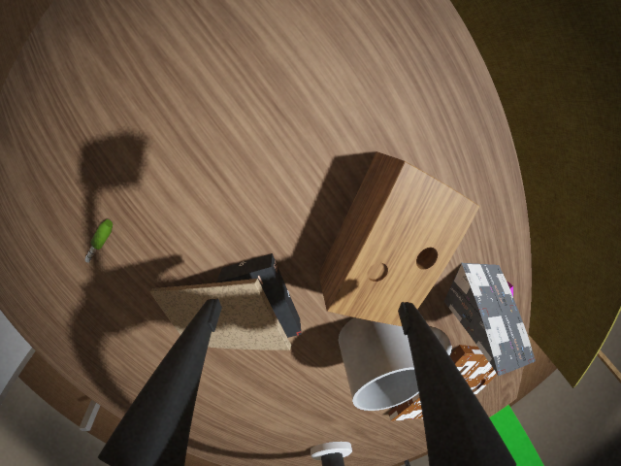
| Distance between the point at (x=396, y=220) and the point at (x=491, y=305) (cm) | 15.8 cm |
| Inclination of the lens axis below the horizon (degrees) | 65° |
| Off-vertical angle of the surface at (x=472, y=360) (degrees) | 89° |
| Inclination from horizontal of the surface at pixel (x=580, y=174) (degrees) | 90° |
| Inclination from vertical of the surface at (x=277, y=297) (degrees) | 89° |
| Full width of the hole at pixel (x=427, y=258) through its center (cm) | 1.8 cm |
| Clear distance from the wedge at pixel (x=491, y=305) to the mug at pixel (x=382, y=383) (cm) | 1.9 cm |
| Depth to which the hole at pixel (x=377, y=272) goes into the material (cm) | 0.3 cm |
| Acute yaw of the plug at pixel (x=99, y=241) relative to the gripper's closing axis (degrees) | 39° |
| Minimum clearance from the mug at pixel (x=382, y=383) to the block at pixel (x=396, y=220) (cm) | 2.2 cm |
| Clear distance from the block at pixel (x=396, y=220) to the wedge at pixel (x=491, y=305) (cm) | 6.9 cm |
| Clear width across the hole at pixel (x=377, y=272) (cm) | 1.5 cm |
